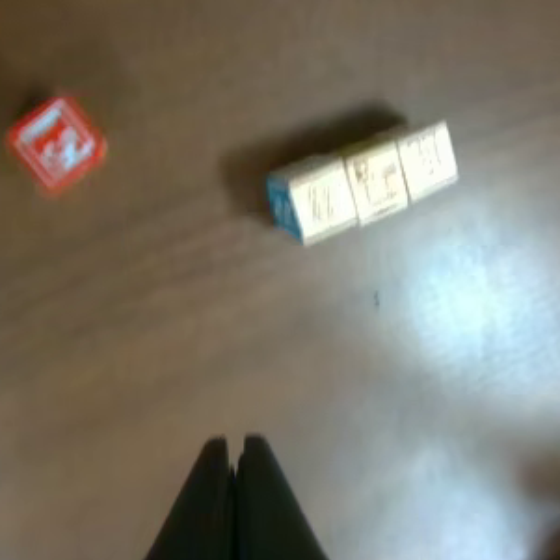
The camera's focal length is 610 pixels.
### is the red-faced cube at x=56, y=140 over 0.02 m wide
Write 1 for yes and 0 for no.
1

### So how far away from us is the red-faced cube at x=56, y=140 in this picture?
The camera is 0.246 m from the red-faced cube at x=56, y=140.

